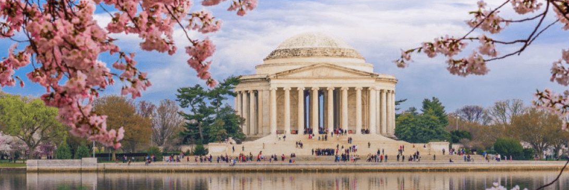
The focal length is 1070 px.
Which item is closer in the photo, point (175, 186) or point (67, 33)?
point (67, 33)

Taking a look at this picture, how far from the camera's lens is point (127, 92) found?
9.24 metres

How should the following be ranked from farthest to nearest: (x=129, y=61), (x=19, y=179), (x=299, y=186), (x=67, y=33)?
(x=19, y=179), (x=299, y=186), (x=129, y=61), (x=67, y=33)

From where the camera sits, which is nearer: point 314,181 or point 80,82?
point 80,82

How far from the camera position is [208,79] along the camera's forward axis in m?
10.8

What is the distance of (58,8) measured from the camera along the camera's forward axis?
27.7 feet

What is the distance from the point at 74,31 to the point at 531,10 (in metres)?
5.36

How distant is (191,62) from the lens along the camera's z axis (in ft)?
33.5

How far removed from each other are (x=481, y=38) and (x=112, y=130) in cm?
418

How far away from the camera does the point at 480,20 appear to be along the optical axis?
10.6m

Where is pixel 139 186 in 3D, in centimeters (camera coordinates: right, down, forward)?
(-854, 540, 6262)

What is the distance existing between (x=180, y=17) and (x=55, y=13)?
1667 mm

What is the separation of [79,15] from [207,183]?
192ft

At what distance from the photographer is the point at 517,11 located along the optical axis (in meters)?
11.1

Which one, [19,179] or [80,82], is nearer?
[80,82]

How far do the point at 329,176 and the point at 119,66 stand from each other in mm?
65470

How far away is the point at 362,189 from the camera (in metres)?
58.1

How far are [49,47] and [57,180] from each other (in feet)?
217

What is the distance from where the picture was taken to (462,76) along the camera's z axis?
10497 mm

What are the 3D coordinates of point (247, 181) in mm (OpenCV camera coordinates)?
(-2345, 5530, 68326)

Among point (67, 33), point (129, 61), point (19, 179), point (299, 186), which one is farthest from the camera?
point (19, 179)

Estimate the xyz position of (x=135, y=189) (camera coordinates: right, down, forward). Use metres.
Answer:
(-8.45, 5.32, 60.00)

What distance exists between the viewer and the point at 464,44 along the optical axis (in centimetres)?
1018
